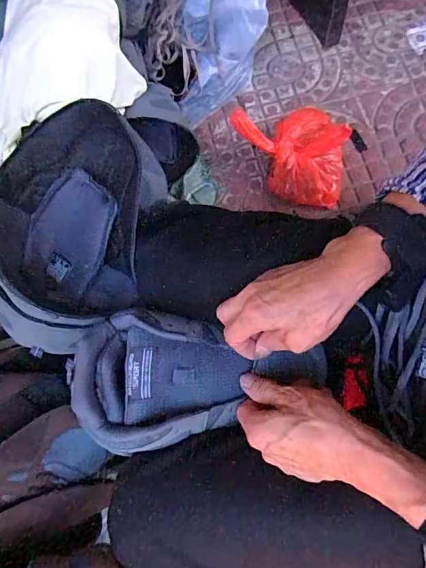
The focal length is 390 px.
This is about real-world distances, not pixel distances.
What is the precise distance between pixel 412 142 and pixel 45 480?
89.0 cm

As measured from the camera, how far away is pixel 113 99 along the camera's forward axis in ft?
2.34

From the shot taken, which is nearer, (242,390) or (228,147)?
(242,390)

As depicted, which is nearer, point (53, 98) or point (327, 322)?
point (327, 322)

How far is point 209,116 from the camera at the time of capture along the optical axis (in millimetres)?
888

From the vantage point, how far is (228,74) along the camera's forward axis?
0.83m

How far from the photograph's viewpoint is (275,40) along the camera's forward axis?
3.122 ft

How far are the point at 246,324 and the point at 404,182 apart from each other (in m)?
0.16

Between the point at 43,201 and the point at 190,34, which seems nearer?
the point at 43,201

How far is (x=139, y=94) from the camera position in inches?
28.90

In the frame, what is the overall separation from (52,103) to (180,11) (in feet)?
1.18

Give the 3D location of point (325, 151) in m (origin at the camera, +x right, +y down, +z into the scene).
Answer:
(0.219, -0.257, 0.764)

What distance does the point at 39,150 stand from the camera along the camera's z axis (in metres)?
0.40

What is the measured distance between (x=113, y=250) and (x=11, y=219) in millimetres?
114

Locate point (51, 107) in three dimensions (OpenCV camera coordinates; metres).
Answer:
(-0.272, -0.297, 0.661)

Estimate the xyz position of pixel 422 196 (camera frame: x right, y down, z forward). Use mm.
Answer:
(145, -60, 272)

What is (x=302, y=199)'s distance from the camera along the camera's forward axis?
0.79 meters

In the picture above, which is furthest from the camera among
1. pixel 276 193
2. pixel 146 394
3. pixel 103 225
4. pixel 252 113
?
pixel 252 113

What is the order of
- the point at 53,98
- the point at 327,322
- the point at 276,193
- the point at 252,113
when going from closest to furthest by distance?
the point at 327,322 → the point at 53,98 → the point at 276,193 → the point at 252,113

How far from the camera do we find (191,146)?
2.621 ft

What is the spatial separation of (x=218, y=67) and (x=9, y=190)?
576mm

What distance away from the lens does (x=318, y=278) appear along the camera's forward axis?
0.29 meters

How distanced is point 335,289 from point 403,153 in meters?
0.68
